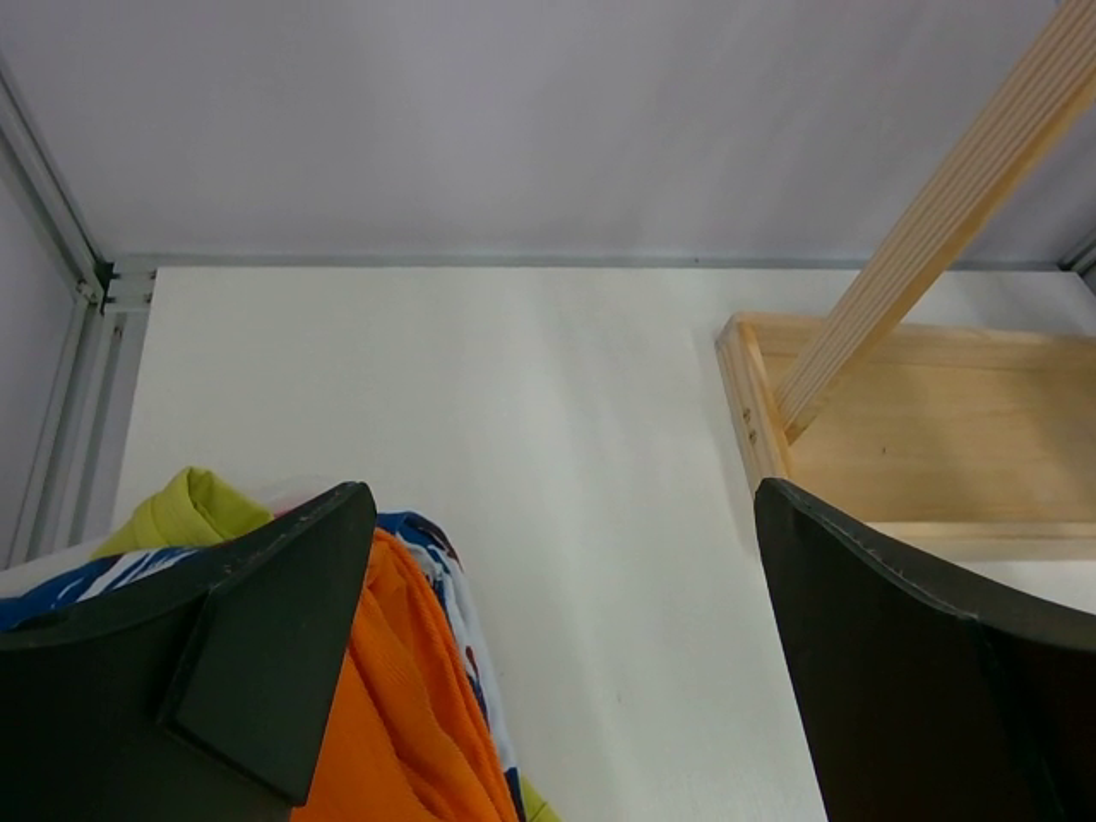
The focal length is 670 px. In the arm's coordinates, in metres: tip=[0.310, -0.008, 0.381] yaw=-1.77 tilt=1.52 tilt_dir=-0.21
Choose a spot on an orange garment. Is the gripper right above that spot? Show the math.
Orange garment: at (408, 754)
Spot straight below the gripper: (491, 708)
Error right in the picture ≈ -0.031 m
Error up in the picture ≈ -0.036 m
Picture right, in the arm's axes = (cos(yaw), sin(yaw)) = (cos(-1.77), sin(-1.77)) = (-0.198, -0.980)
Picture up, in the arm's axes = (-sin(yaw), cos(yaw)) = (0.980, -0.198)
Move = error right × picture right + error up × picture up = -0.031 × (-0.198, -0.980) + (-0.036) × (0.980, -0.198) = (-0.029, 0.038) m
Target = tip + move = (0.310, -0.008) + (-0.029, 0.038) = (0.281, 0.030) m
Length of the move = √((-0.029)² + 0.038²) = 0.048 m
Lined up (within 0.02 m)? 0.048 ≥ 0.02, so no
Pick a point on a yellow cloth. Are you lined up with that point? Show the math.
Yellow cloth: at (199, 512)
Spot straight below the gripper: (491, 708)
Error right in the picture ≈ -0.153 m
Error up in the picture ≈ 0.084 m
Picture right, in the arm's axes = (cos(yaw), sin(yaw)) = (cos(-1.77), sin(-1.77)) = (-0.198, -0.980)
Picture up, in the arm's axes = (-sin(yaw), cos(yaw)) = (0.980, -0.198)
Move = error right × picture right + error up × picture up = -0.153 × (-0.198, -0.980) + 0.084 × (0.980, -0.198) = (0.113, 0.133) m
Target = tip + move = (0.310, -0.008) + (0.113, 0.133) = (0.423, 0.125) m
Length of the move = √(0.113² + 0.133²) = 0.175 m
Lined up (within 0.02 m)? 0.175 ≥ 0.02, so no
